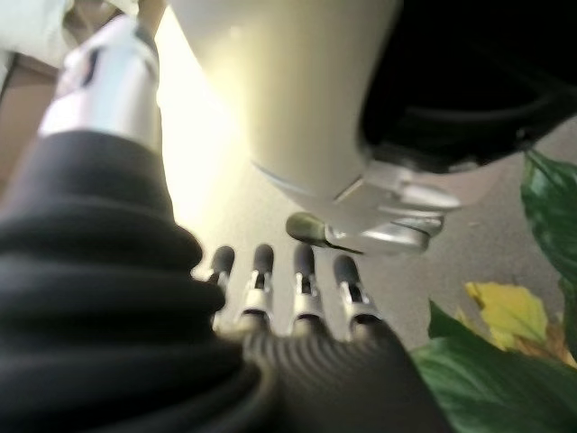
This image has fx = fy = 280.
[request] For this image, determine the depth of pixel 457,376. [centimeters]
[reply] 17.3cm, roughly.
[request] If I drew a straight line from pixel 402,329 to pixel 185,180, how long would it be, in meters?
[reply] approx 0.519m
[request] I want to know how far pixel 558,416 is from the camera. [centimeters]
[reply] Maybe 15.5cm.
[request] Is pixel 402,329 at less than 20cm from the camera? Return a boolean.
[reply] False
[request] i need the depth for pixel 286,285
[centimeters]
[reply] 57.4cm or so.
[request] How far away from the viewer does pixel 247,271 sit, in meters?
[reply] 0.587m from the camera.
